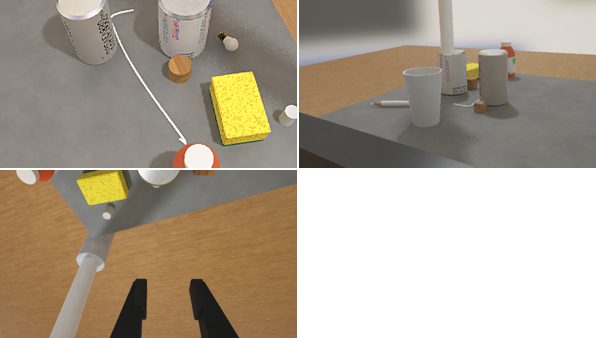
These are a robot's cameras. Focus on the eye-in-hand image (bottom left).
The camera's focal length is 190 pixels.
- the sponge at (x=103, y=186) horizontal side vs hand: left
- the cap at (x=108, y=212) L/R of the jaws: left
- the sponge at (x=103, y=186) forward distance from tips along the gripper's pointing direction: 30.2 cm
